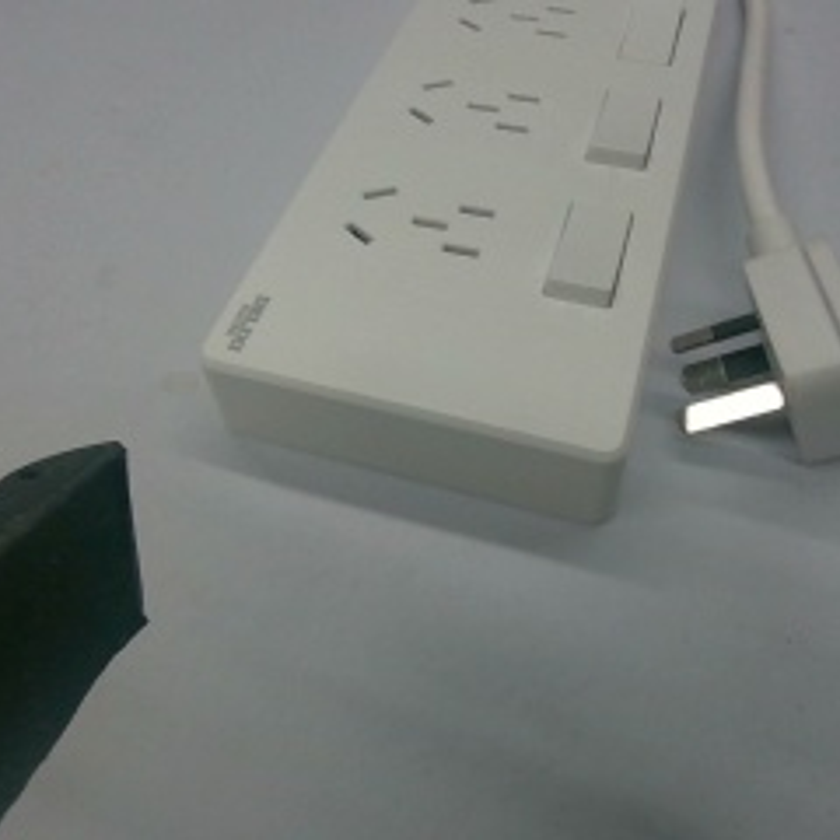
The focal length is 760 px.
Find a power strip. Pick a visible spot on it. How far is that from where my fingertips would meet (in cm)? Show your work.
Where the fingertips would meet: at (492, 477), depth ≈ 11.2 cm
Power strip: at (425, 348), depth ≈ 14.8 cm
Ahead = object depth − fingertip depth = 14.8 − 11.2 = 3.6 cm
Right of the fingertips ≈ -1.0 cm
Down from the fingertips ≈ -2.3 cm
Straight-line distance = √(ahead² + right² + down²) = √(3.6² + (-1.0)² + (-2.3)²) = 4.4 cm
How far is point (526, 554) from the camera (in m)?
0.149
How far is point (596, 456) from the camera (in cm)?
13.4
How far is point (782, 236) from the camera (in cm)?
16.1
